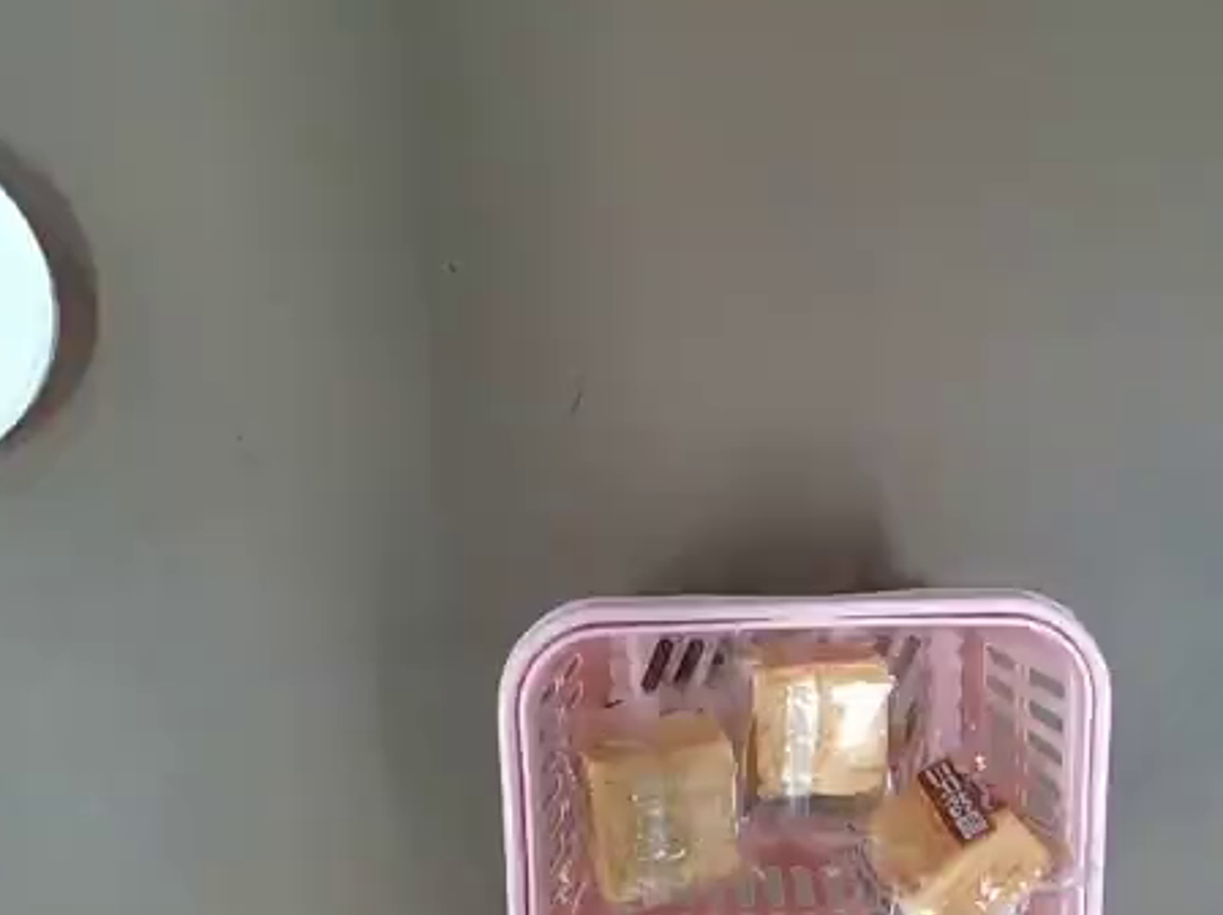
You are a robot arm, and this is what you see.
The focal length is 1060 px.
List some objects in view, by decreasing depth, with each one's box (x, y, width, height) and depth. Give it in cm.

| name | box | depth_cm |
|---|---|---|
| wrapped bread | [752, 643, 144, 155] | 52.0 |
| wrapped bread | [580, 711, 161, 193] | 48.8 |

